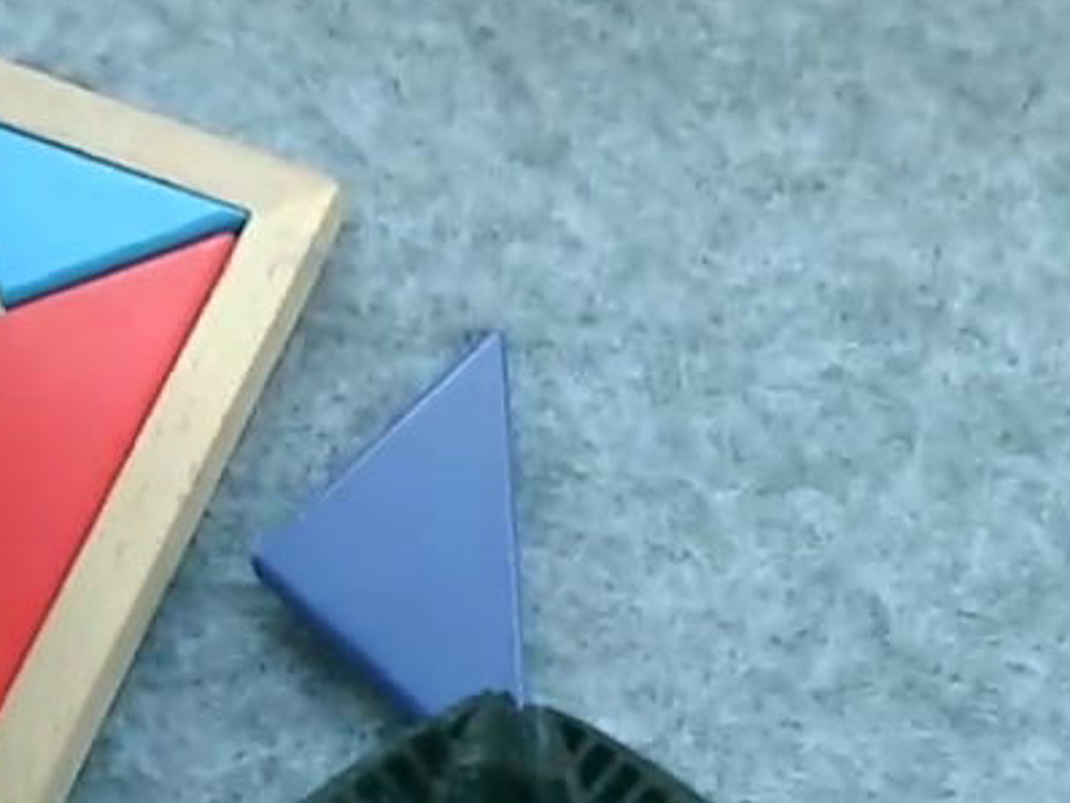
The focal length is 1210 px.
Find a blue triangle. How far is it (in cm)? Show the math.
Position in the image: (400, 556)
Edge pixels: (264, 537), (514, 523)
Size in the image = sqrt((514 - 264)^2 + (537 - 523)^2) = 250 px
Actual size ≈ 3.2 cm
Depth = focal length * actual size / size in the image = 1210 * 3.2 / 250 = 15.5 cm
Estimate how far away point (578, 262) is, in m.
0.183
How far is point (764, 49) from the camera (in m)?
0.197
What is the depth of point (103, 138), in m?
0.172
